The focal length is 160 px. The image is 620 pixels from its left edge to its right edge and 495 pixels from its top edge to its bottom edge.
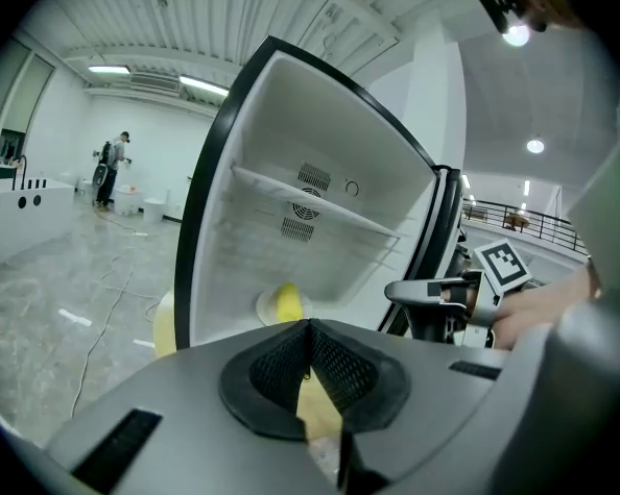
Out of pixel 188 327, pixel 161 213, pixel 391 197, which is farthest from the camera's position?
pixel 161 213

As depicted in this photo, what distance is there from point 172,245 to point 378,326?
2620 mm

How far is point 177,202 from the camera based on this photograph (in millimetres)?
2454

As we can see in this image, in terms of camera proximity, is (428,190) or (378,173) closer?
(428,190)

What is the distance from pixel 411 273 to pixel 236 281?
0.416 m

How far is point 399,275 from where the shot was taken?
1.060 feet

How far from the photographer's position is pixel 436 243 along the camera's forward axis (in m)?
0.282

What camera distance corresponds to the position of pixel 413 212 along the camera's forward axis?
12.41 inches

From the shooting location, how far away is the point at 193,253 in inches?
5.82

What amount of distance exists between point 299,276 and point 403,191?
1.180 ft

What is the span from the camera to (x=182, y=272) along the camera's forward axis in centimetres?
14.7

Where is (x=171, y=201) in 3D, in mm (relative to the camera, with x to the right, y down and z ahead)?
(-2679, -885, 2390)

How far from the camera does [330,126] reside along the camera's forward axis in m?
0.252

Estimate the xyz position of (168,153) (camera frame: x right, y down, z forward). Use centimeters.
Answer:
(-270.8, -180.3, 211.2)

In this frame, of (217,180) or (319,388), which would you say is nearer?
(217,180)

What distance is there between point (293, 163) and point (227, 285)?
339mm

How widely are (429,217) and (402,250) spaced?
96mm

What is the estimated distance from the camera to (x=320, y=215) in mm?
420

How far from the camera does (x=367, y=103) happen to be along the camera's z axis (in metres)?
0.173

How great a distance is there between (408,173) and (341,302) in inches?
15.23

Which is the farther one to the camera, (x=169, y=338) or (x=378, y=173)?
(x=378, y=173)

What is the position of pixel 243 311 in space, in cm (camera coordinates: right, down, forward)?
(-13.3, 13.0, 29.3)

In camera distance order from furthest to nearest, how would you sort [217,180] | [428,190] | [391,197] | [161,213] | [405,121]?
[161,213]
[405,121]
[391,197]
[428,190]
[217,180]
